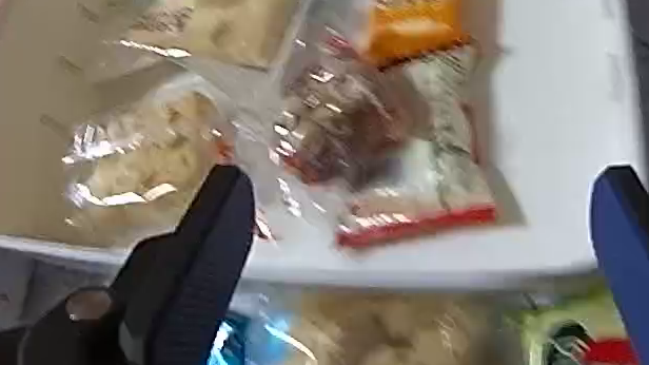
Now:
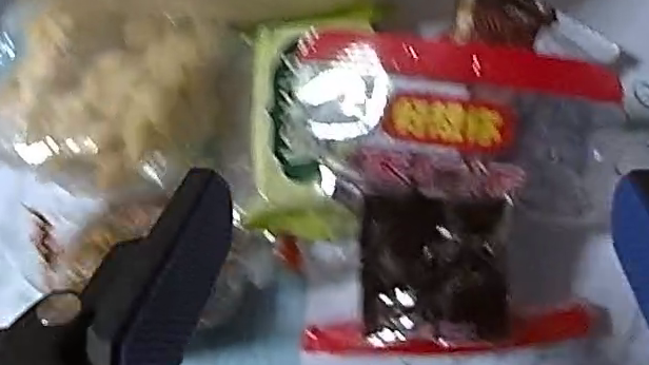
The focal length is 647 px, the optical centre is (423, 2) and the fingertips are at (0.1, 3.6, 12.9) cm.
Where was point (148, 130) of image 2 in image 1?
out of view
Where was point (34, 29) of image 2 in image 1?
[300, 336]
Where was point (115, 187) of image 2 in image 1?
out of view
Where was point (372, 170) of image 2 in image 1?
out of view
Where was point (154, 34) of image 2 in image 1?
[418, 324]
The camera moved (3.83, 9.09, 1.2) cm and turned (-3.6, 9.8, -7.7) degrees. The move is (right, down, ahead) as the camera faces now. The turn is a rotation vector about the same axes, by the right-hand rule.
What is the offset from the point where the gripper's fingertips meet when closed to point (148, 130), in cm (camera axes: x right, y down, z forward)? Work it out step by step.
Match in image 1: out of view, so can't triangulate
Estimated depth ≈ 18.6 cm
Right of the camera ≈ -8.6 cm
Down from the camera ≈ 4.0 cm
From the fingertips = (right, down, depth) − fingertips = (-8.6, 4.0, 18.6) − (0.1, 3.6, 12.9) = (-8.7, 0.4, 5.7) cm
Between the fingers? no
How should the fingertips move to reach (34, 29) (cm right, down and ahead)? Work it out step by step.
Match in image 1: (300, 336)
Lens distortion: too large to triangulate
Estimated depth ≈ 19.9 cm
Right of the camera ≈ -13.8 cm
Down from the camera ≈ 0.9 cm
From the fingertips = (right, down, depth) − fingertips = (-13.8, 0.9, 19.9) − (0.1, 3.6, 12.9) = (-13.9, -2.7, 7.0) cm
Between the fingers? no
